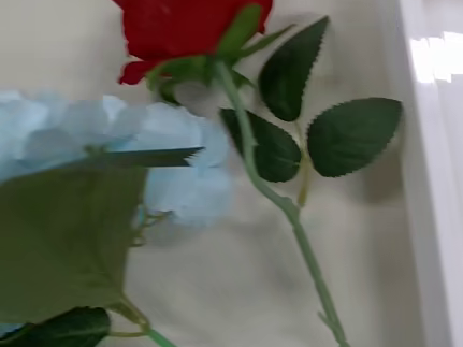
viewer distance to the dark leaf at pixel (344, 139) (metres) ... 0.20
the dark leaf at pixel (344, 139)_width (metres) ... 0.03
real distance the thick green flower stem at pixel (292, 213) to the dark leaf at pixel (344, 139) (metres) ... 0.05
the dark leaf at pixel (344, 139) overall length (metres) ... 0.05
